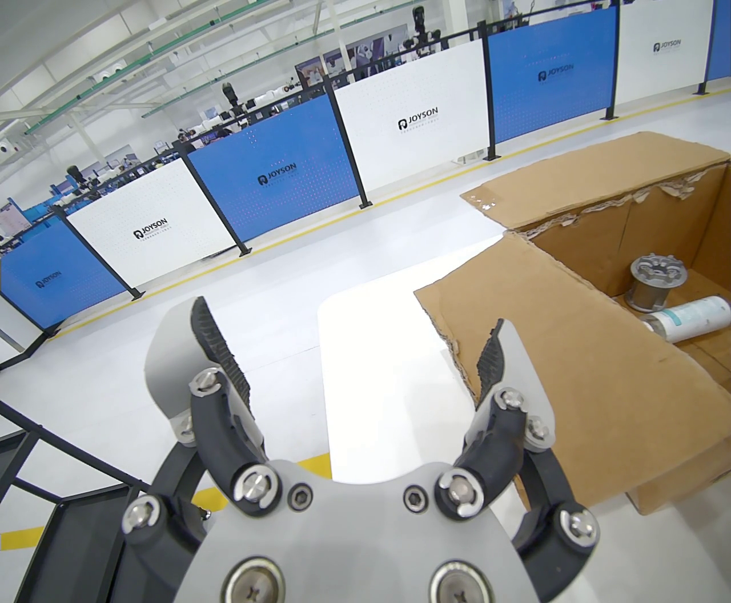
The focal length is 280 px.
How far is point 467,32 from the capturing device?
7.108 feet

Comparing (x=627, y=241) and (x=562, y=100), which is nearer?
(x=627, y=241)

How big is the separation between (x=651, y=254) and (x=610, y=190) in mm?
126

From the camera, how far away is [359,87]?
2.234m

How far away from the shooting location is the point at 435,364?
378mm

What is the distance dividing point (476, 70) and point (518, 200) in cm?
288.6

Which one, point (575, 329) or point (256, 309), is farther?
point (256, 309)

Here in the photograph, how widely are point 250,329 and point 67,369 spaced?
1.831 m

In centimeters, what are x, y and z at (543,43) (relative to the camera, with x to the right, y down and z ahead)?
(166.3, -231.4, 216.1)

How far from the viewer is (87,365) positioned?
2.114 metres

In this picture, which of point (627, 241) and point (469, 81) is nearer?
point (627, 241)

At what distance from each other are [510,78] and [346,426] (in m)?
3.279

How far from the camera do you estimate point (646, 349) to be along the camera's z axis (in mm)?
157

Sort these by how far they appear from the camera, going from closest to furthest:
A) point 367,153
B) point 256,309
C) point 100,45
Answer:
point 256,309
point 367,153
point 100,45

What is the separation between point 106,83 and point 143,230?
20.419ft

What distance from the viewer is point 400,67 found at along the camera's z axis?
2.189 metres

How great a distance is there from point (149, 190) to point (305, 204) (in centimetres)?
141.7

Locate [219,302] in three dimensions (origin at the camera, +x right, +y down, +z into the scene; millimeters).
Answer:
(-1102, -33, 2208)

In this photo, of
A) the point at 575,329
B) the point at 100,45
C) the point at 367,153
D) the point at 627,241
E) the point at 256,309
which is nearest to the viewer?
the point at 575,329

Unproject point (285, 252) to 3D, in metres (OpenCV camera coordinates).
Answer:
(-0.630, -0.500, 2.519)

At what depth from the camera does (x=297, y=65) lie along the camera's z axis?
5763mm

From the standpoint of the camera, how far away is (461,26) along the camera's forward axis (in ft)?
7.271

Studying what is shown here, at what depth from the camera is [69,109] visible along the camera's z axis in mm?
5502
